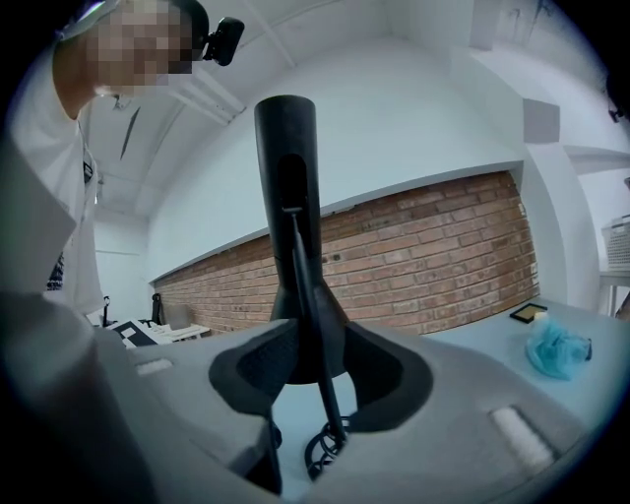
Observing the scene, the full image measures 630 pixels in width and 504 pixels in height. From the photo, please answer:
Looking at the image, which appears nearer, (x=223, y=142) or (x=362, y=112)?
(x=362, y=112)

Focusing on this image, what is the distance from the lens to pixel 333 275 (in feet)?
2.443

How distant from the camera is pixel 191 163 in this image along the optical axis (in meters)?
1.422

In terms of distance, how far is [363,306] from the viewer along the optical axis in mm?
672

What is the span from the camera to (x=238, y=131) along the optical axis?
3.391ft

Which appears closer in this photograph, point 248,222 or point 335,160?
point 335,160

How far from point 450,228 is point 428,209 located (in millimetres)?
135

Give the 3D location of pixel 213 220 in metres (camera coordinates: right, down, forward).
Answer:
(-0.837, -0.228, 1.035)

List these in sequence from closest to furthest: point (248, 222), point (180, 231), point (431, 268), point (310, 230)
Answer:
point (310, 230) < point (431, 268) < point (248, 222) < point (180, 231)

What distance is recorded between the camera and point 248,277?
0.985 meters

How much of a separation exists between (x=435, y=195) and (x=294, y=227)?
2.505 ft

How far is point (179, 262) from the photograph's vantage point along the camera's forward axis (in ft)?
4.325

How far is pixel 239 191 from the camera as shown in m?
0.913

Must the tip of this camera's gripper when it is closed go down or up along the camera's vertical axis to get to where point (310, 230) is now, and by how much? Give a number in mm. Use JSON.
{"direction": "up", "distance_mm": 67}

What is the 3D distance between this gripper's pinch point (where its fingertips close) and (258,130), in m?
0.156

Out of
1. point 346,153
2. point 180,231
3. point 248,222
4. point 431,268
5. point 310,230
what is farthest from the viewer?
point 180,231

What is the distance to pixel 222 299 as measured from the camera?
3.624ft

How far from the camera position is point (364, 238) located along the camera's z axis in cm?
69.6

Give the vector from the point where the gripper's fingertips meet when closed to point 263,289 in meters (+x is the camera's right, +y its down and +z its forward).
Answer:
(-0.351, 0.219, 0.818)

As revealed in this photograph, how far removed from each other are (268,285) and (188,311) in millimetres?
1409

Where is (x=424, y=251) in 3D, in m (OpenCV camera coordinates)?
(0.478, 0.013, 0.583)

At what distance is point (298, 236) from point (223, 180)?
1286 mm

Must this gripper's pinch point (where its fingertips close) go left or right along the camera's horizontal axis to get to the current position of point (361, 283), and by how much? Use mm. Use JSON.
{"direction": "right", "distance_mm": 217}

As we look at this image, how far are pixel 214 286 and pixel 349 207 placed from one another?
1.314m

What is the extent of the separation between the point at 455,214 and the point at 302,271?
782 millimetres

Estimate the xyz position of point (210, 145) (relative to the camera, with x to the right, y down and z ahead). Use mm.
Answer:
(-1208, -1160, 1250)
